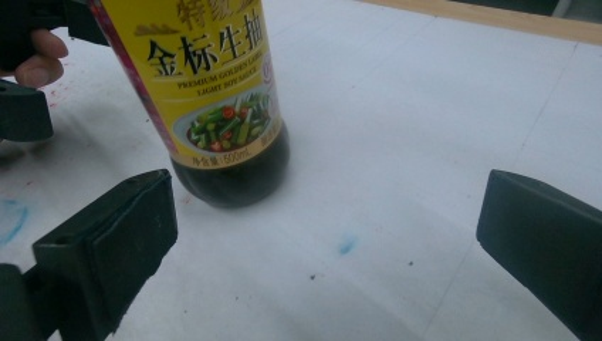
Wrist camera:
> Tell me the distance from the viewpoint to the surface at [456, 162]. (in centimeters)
About 18.0 centimeters
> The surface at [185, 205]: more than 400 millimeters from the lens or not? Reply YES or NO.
NO
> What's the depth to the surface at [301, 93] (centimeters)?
About 24.3 centimeters
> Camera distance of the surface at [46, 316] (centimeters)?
About 5.3 centimeters
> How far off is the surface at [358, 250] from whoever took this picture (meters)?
About 0.148 meters
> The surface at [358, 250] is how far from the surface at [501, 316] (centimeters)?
About 6.2 centimeters
